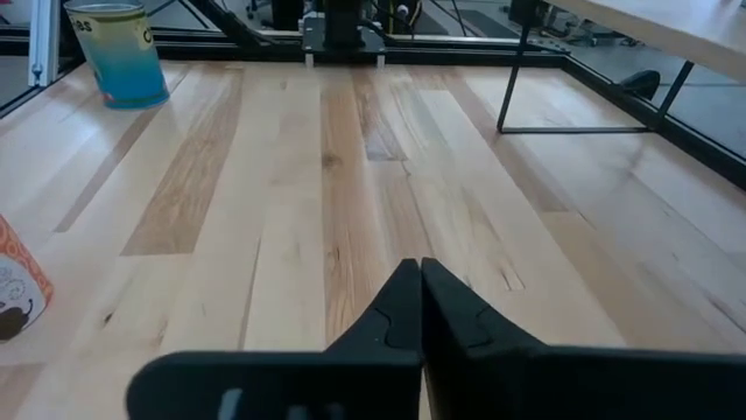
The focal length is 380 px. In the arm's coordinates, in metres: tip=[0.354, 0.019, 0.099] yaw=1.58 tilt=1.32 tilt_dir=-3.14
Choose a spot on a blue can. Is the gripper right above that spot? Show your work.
Blue can: pixel (117, 53)
Where the gripper would land: below the picture
Error right in the picture ≈ -0.269 m
Error up in the picture ≈ 0.314 m
Picture right, in the arm's axes = (cos(yaw), sin(yaw)) = (cos(1.58), sin(1.58)) = (-0.009, 1.000)
Picture up, in the arm's axes = (-sin(yaw), cos(yaw)) = (-1.000, -0.009)
Move = error right × picture right + error up × picture up = -0.269 × (-0.009, 1.000) + 0.314 × (-1.000, -0.009) = (-0.312, -0.272) m
Target = tip + move = (0.354, 0.019) + (-0.312, -0.272) = (0.042, -0.253) m
Distance to move = √((-0.312)² + (-0.272)²) = 0.414 m
Lined up (within 0.02 m)? 0.414 ≥ 0.02, so no
